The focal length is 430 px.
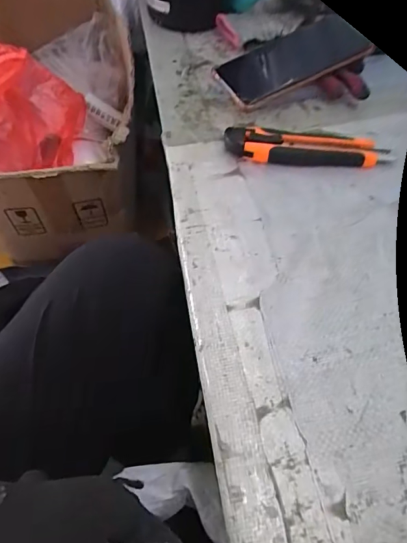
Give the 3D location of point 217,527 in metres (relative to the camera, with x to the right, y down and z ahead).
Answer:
(0.010, 0.185, 0.313)

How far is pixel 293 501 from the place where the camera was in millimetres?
239

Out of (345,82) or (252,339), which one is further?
(345,82)

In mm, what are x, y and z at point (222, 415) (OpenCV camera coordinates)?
(12, 89, 268)

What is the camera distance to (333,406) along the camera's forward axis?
0.274 m

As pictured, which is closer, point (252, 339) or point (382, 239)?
point (252, 339)

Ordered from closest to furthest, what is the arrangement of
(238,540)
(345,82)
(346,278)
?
(238,540), (346,278), (345,82)

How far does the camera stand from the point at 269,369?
28.6cm

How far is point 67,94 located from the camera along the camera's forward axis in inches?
27.28

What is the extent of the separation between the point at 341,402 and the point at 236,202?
182 mm

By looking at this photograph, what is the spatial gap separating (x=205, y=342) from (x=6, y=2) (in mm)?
814

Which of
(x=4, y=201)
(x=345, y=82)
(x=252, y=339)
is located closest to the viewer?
(x=252, y=339)

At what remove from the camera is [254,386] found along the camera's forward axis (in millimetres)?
277

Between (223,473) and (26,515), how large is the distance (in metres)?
0.105

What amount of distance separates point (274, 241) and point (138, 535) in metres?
0.226

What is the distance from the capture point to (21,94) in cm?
64.3

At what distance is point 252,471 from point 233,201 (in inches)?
8.45

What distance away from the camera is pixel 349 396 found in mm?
278

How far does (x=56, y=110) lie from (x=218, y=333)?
0.570m

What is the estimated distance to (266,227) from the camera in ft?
1.176

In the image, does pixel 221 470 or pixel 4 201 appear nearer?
pixel 221 470

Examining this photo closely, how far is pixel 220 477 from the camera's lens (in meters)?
0.250

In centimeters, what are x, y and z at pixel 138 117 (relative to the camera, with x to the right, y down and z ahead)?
(-10.4, -24.6, 68.8)
